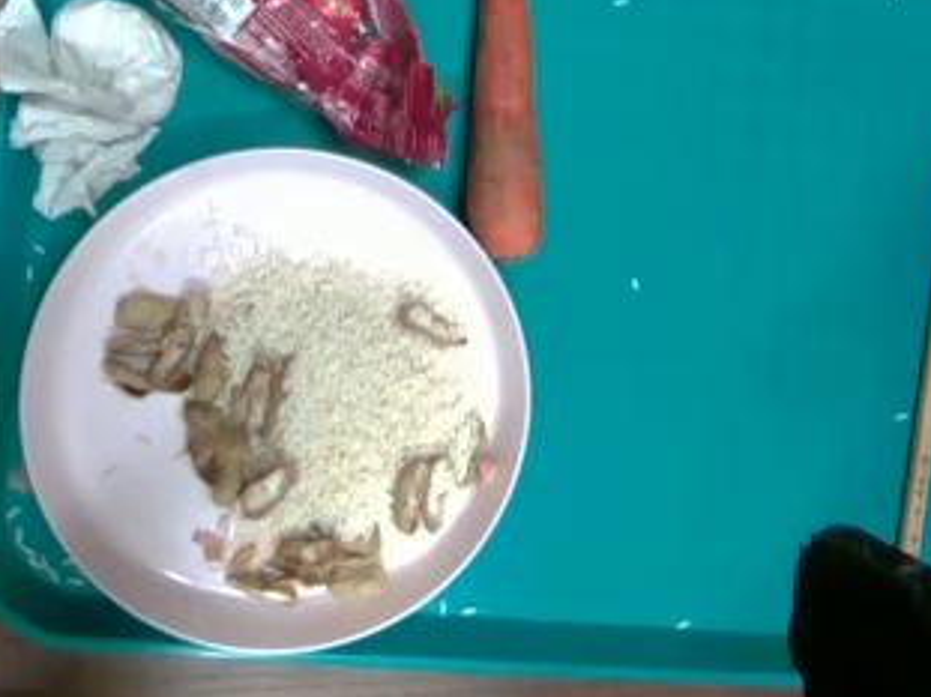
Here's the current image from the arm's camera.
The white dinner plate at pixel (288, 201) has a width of 18.7 cm.
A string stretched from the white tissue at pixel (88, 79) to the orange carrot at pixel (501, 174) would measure 15.1 cm.
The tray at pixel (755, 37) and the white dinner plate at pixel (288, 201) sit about 20.1 cm from each other.
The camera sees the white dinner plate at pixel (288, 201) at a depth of 36.3 cm.
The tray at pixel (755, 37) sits 39.2 cm from the camera.
